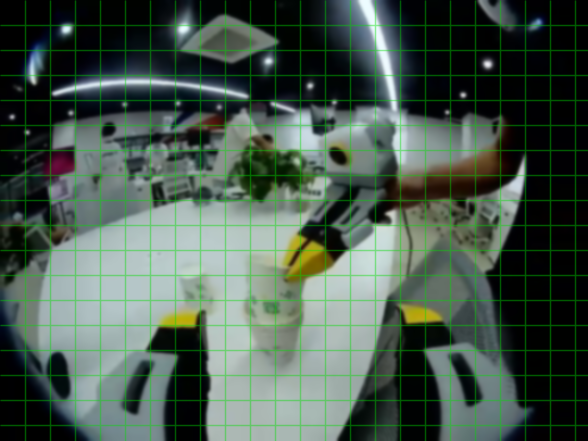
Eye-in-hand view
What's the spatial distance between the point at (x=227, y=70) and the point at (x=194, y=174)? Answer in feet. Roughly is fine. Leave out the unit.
8
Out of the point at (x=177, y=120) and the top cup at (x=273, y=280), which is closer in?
top cup at (x=273, y=280)
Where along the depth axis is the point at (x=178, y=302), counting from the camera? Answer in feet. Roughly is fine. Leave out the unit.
1
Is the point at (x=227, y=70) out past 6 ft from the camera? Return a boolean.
True
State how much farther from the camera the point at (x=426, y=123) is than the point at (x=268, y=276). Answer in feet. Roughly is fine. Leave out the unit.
13
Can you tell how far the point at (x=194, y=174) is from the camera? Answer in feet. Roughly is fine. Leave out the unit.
9
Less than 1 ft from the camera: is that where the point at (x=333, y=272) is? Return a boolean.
False
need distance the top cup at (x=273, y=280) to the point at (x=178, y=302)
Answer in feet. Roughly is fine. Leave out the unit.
1
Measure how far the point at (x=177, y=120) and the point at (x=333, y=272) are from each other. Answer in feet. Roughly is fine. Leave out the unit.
20
